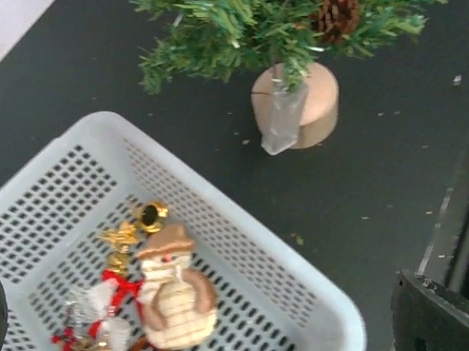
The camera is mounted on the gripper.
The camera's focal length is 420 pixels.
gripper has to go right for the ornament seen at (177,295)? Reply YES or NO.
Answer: NO
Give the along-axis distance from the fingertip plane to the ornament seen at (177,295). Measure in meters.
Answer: 0.241 meters
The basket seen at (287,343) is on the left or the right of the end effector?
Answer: right
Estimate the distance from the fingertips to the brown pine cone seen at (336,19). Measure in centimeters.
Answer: 25.0 centimeters
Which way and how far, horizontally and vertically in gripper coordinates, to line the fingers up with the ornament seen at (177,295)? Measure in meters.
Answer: left: 0.025 meters and down: 0.236 meters
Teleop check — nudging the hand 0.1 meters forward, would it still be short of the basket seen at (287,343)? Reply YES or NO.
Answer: YES
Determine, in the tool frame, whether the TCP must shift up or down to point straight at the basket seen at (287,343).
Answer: down
